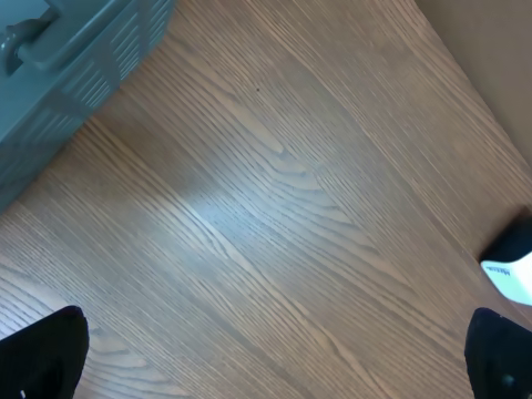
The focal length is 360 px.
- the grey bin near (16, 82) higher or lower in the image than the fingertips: higher
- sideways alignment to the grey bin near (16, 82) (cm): 7.9 to the left
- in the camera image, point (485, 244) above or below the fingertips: above
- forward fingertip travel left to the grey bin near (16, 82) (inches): 1.8
